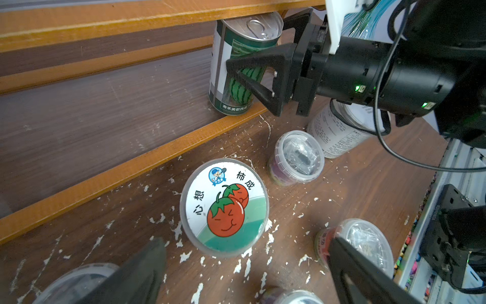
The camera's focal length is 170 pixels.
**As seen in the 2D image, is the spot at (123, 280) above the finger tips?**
no

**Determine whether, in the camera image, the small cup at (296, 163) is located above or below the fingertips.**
above

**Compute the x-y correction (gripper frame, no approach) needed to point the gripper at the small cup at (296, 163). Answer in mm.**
68 mm to the right / 29 mm down

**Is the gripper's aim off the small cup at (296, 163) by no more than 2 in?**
no

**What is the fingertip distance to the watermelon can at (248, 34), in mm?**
about 176 mm

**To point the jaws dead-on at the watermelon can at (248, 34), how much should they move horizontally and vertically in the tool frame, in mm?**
4 mm to the right / 108 mm up

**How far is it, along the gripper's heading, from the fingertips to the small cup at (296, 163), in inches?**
about 5 in

